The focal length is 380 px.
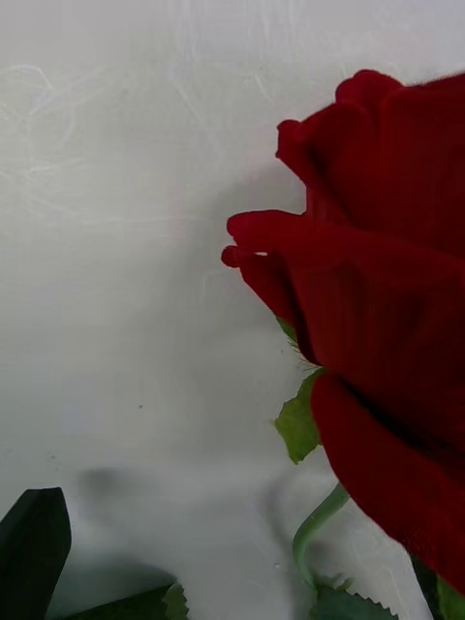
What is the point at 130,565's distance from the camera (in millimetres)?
121

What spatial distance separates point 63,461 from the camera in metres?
0.112

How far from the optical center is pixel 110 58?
88mm

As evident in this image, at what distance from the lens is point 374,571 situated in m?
0.125

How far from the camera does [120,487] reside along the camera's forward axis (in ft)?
0.376

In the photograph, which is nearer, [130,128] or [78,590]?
[130,128]

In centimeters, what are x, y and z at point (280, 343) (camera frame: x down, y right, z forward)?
(0.9, 1.5, 10.5)

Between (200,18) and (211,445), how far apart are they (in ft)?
0.360

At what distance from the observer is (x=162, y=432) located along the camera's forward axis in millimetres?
111

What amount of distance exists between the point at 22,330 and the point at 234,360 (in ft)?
0.190

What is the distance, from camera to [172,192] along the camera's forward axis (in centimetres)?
9.5

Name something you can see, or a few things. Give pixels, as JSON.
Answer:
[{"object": "red rose", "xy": [379, 320]}]

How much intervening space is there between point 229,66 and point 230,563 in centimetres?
14.4

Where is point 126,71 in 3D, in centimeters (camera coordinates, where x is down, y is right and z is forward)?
(-5.6, -2.4, 8.9)

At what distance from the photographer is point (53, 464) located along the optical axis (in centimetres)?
11.2

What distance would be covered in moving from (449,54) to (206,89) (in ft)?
0.195
